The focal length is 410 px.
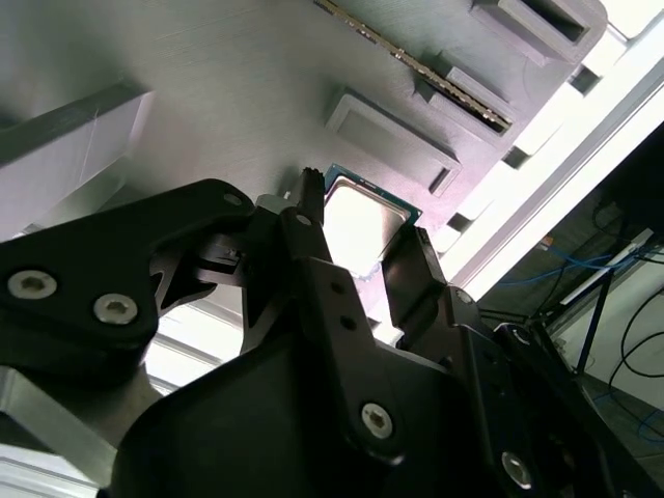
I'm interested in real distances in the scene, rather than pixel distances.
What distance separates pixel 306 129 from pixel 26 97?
11.9 centimetres

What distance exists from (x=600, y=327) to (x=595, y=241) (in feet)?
0.853

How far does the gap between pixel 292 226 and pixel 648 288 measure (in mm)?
1372

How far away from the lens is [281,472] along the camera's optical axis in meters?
0.058

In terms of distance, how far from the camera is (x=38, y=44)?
161mm

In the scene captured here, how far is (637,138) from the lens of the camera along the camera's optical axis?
18.3 centimetres

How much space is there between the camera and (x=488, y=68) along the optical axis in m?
0.162

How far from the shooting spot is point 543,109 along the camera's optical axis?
0.583 feet

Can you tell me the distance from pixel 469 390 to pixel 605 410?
185.1 cm

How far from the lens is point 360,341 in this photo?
0.078 m

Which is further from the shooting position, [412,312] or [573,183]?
[573,183]

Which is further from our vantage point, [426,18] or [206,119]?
[206,119]

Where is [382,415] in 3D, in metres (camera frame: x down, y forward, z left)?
(0.027, 0.066, -0.008)

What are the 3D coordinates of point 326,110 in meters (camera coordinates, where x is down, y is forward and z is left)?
(-0.057, 0.172, 0.002)

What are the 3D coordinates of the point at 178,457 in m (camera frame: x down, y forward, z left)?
(0.028, 0.053, 0.020)

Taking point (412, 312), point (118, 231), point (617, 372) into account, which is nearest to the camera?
point (118, 231)

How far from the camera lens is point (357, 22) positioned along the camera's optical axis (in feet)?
0.471

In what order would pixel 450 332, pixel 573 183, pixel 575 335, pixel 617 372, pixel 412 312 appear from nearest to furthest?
pixel 450 332
pixel 412 312
pixel 573 183
pixel 575 335
pixel 617 372

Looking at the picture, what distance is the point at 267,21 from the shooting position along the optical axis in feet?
0.506

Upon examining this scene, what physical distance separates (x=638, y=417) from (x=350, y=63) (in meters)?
1.925

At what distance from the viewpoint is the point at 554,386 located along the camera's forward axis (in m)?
0.096

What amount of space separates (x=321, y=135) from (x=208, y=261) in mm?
93

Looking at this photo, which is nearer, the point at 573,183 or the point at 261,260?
the point at 261,260
